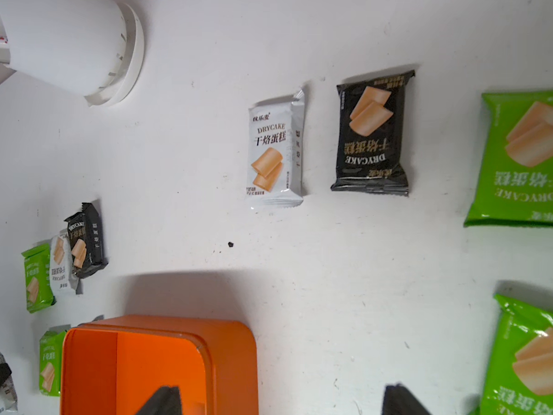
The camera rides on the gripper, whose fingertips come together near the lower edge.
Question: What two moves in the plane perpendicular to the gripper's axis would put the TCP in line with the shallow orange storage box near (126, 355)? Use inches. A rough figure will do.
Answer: left by 7 inches, then down by 7 inches

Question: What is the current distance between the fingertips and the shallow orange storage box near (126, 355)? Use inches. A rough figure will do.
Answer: 12 inches

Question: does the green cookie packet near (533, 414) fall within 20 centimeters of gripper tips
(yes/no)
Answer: yes

